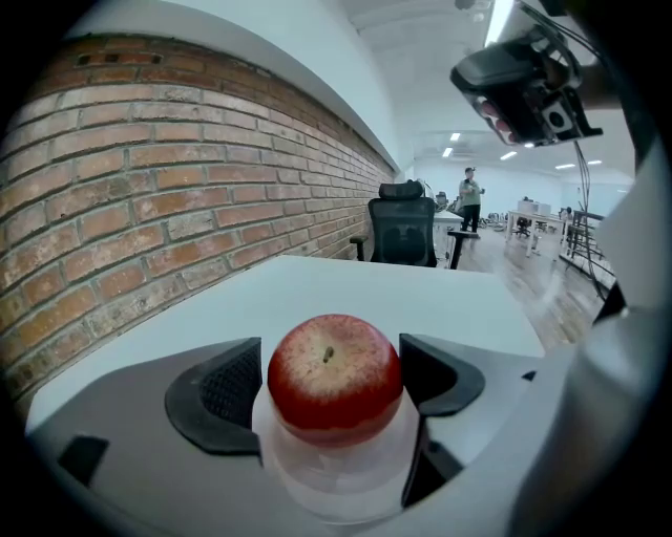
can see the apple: yes
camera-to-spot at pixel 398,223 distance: 109.8 centimetres
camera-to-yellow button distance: not in frame
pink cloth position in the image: not in this picture
